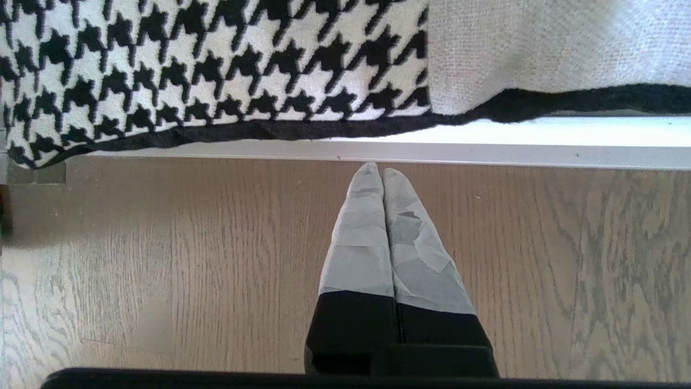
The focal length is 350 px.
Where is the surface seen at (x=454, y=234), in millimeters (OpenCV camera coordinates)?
(92, 33, 302)

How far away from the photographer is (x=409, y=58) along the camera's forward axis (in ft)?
0.430

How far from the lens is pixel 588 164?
26.2 centimetres

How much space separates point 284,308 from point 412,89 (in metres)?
0.275

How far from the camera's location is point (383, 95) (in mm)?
146

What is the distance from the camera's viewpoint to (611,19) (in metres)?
0.105

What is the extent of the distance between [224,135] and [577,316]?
11.77 inches

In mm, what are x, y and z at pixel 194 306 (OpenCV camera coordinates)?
(-167, 119, 376)

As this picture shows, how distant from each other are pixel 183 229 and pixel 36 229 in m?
0.215

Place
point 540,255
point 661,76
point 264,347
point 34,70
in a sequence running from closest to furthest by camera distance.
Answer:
1. point 661,76
2. point 34,70
3. point 540,255
4. point 264,347

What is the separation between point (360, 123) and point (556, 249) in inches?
8.50

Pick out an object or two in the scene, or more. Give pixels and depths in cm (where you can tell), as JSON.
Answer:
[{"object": "patchwork cushion", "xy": [215, 64], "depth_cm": 15.7}, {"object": "sill", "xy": [485, 140]}]

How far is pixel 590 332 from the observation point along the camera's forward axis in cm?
27.8

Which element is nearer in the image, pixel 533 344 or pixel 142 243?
pixel 533 344

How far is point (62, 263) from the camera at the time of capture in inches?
16.53

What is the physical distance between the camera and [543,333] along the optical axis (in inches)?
11.32

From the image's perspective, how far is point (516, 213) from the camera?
0.288 metres
